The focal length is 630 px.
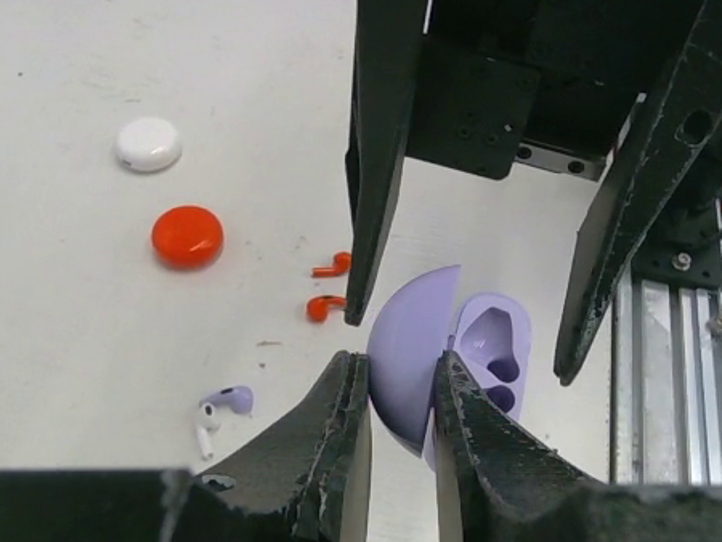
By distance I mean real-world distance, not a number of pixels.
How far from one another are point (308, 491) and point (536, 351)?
38.2 centimetres

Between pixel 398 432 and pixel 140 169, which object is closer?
pixel 398 432

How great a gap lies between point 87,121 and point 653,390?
488 millimetres

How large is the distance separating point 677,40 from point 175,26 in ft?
1.77

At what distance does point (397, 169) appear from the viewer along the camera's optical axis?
0.19 meters

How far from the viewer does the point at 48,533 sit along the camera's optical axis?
3.3cm

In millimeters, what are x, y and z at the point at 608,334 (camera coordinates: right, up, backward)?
(179, -46, -441)

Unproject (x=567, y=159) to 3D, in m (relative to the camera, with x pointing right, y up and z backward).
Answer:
(0.075, 0.041, -0.225)

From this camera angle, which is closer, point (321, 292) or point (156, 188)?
point (321, 292)

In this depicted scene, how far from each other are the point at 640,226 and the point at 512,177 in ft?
1.17

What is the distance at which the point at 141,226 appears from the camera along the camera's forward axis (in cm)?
47.8

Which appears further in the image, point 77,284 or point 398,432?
point 77,284

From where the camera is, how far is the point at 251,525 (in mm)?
43

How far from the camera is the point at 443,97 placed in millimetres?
215

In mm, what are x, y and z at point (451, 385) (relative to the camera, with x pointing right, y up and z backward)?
(17, -22, -118)

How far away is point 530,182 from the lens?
1.702 feet

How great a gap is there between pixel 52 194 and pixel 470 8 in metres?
0.40

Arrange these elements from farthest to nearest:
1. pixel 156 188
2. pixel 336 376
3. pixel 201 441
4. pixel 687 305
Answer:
pixel 156 188 → pixel 687 305 → pixel 201 441 → pixel 336 376

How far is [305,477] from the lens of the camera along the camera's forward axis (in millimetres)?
77

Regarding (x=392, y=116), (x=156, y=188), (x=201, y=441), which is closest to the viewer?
(x=392, y=116)

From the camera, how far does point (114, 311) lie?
0.44m

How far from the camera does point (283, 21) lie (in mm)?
622

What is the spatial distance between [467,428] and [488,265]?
38.4cm
